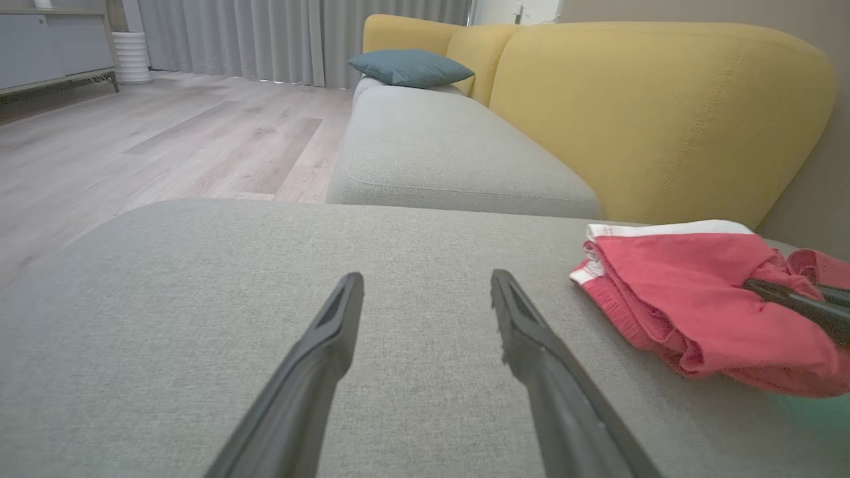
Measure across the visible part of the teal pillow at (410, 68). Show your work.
Actual size ≈ 57.7 cm
Edges: (354, 68), (468, 68)
Apparent size = 468 - 354 = 114 px
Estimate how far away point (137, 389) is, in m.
0.18
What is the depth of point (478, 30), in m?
1.78
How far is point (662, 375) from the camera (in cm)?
22.9
